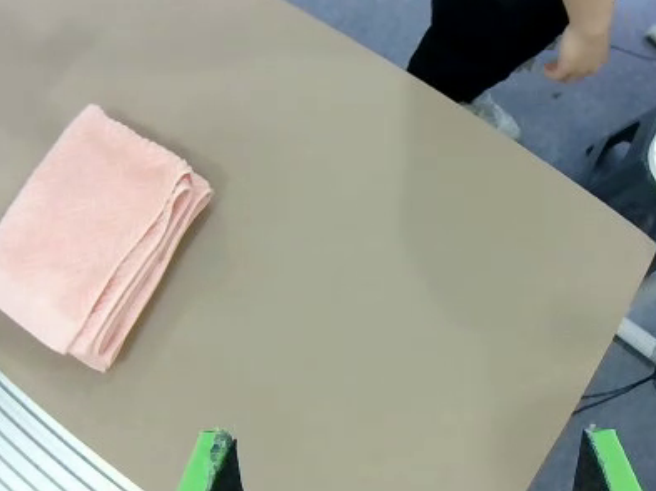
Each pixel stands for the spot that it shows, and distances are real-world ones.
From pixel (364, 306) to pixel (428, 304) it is 7.3 centimeters.
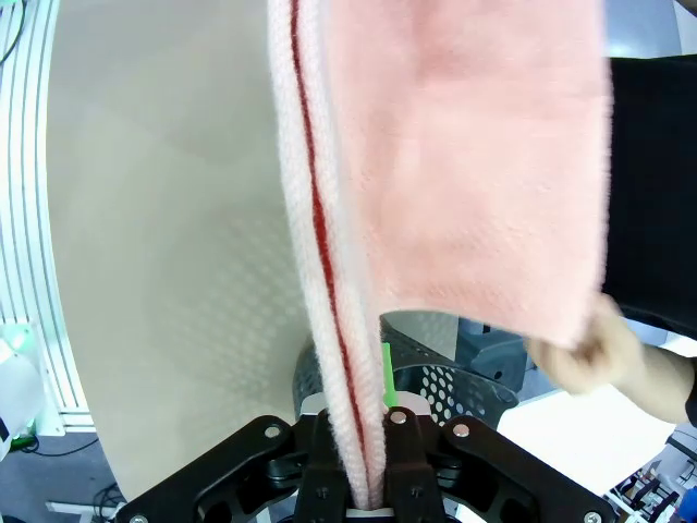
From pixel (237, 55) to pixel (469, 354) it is 117.6 centimeters.
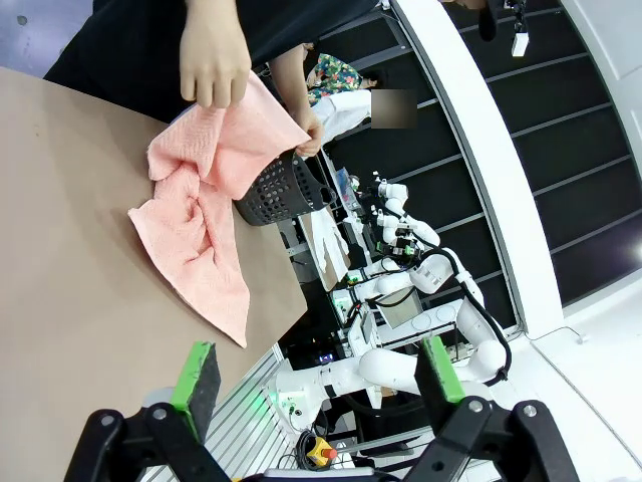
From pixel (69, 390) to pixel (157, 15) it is 62.8 centimeters.
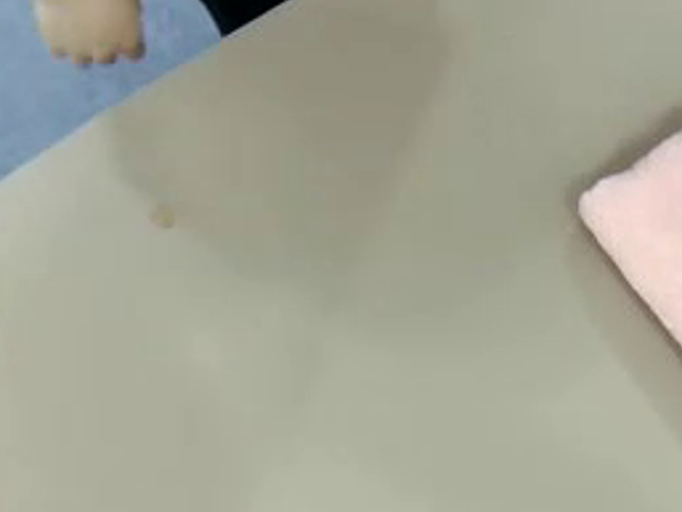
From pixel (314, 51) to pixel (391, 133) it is 9.4 centimeters.
